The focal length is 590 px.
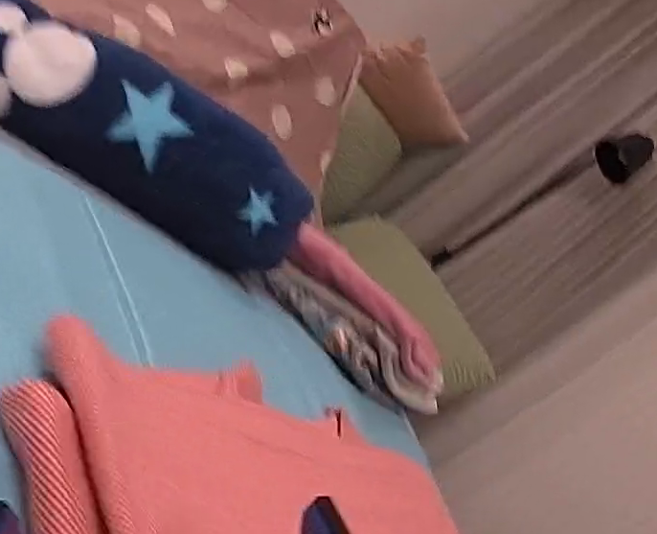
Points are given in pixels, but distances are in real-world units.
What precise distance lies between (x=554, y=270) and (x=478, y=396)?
39.0 centimetres

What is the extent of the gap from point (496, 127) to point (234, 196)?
1.55 metres

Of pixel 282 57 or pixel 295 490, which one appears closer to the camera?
pixel 295 490

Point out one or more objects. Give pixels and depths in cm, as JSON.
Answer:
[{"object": "navy star-print roll", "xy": [95, 113], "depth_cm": 34.9}]

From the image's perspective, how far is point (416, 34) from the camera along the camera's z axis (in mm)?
1683

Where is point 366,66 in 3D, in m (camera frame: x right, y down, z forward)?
(0.125, -0.539, 1.541)

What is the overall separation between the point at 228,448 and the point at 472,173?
1.64 m

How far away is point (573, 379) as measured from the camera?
1.41 meters

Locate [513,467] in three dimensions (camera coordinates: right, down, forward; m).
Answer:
(0.491, 0.473, 1.384)

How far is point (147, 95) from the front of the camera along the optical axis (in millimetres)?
366

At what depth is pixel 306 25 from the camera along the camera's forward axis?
4.268ft

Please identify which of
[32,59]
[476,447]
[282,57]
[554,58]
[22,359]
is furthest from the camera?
[554,58]

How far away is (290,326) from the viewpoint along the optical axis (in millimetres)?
467

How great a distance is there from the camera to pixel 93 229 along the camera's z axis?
0.888 feet

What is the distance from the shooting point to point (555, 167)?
1.63m

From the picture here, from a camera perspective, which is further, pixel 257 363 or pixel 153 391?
pixel 257 363

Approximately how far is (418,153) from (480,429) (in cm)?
84.7

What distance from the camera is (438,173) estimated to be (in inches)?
70.57
